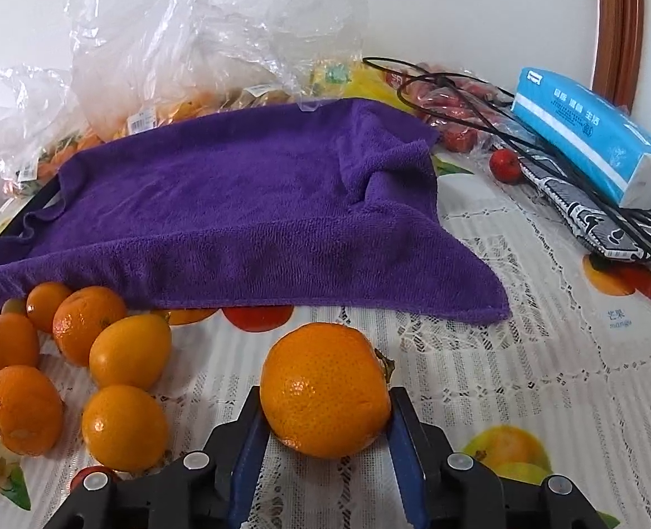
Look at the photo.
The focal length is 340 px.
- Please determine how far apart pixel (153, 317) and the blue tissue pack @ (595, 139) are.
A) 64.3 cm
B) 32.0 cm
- B) 32.0 cm
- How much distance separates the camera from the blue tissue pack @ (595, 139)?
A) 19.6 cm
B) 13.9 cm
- A) 19.6 cm
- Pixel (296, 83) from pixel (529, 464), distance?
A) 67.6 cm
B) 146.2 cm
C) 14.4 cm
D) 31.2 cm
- D) 31.2 cm
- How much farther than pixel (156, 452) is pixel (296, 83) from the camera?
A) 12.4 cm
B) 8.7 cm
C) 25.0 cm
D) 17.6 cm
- D) 17.6 cm
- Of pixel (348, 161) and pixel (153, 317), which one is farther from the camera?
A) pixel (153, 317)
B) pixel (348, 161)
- B) pixel (348, 161)
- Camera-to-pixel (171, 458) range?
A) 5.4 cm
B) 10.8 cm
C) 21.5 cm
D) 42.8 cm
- B) 10.8 cm
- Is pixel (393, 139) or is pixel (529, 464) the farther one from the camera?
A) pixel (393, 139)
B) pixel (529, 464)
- A) pixel (393, 139)
